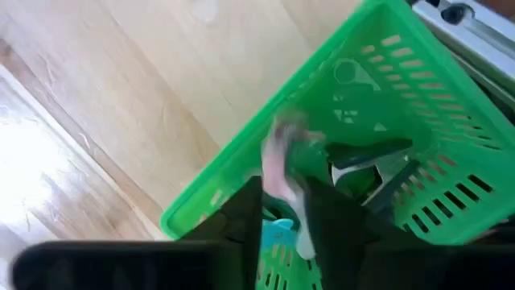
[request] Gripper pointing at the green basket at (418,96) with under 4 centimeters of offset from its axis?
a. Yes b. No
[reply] b.
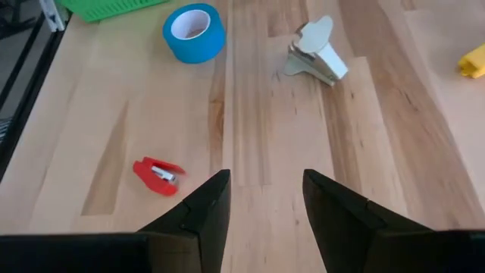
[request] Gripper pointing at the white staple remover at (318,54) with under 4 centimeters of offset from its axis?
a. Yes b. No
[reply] b.
